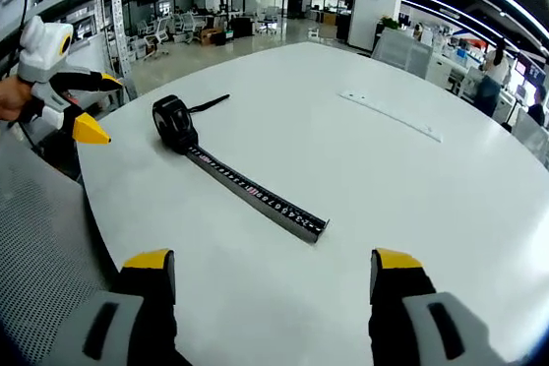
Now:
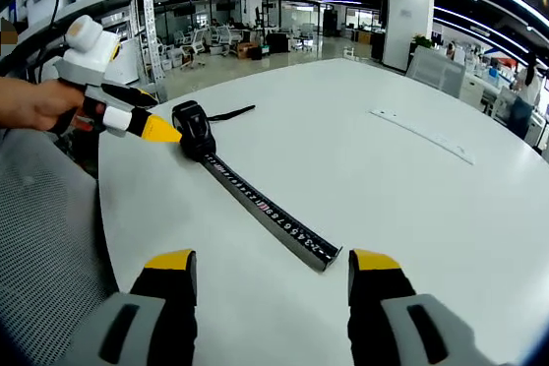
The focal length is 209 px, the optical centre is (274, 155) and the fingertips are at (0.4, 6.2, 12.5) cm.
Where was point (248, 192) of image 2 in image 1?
[236, 179]
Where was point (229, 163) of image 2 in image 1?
[212, 153]
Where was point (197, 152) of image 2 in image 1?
[181, 146]
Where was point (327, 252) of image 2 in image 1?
[316, 225]
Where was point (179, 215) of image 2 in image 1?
[173, 208]
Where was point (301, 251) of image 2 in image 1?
[293, 227]
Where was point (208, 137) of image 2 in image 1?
[190, 130]
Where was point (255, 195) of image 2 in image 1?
[243, 181]
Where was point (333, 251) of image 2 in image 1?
[321, 224]
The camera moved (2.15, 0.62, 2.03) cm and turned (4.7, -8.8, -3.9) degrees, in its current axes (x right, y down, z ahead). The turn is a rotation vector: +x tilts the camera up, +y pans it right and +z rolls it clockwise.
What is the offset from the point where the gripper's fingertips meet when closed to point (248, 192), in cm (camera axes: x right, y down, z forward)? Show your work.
Same point in image 1: (236, 179)
Lens distortion: small
Corrected for the turn = (236, 179) rotated by (-4.7, 8.8, 3.9) degrees = (266, 194)
Shift in x = 266 − 248 = 18 px
Pixels from centre = 266 − 274 = -8 px
Depth = (focal length × move right − pixels from centre × move ahead) ÷ shift = (209 × 2.15 − (-8) × 2.03) ÷ 18 = (449.35 − (-16.24)) ÷ 18 = 465.59 ÷ 18 = 25.9 cm
Right of the camera = (x − centre x) × depth ÷ focal length = (248 − 274) × 25.9 ÷ 209 = -3.2 cm
Down from the camera = (y − centre y) × depth ÷ focal length = (192 − 155) × 25.9 ÷ 209 = 4.6 cm
Offset = (right, down, depth) − fingertips = (-3.2, 4.6, 25.9) − (0.4, 6.2, 12.5) = (-3.6, -1.6, 13.4) cm
Would closing now pinch that exact spot? no
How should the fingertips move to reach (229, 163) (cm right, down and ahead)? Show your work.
Same point in image 1: (212, 153)
Lens distortion: small
Corrected for the turn = (212, 153) rotated by (-4.7, 8.8, 3.9) degrees = (245, 167)
Shift in x = 245 − 229 = 16 px
Pixels from centre = 245 − 274 = -29 px
Depth = (focal length × move right − pixels from centre × move ahead) ÷ shift = (209 × 2.15 − (-29) × 2.03) ÷ 16 = (449.35 − (-58.87)) ÷ 16 = 508.22 ÷ 16 = 31.8 cm
Right of the camera = (x − centre x) × depth ÷ focal length = (229 − 274) × 31.8 ÷ 209 = -6.8 cm
Down from the camera = (y − centre y) × depth ÷ focal length = (163 − 155) × 31.8 ÷ 209 = 1.2 cm
Offset = (right, down, depth) − fingertips = (-6.8, 1.2, 31.8) − (0.4, 6.2, 12.5) = (-7.2, -5.0, 19.3) cm
Would closing now pinch that exact spot? no
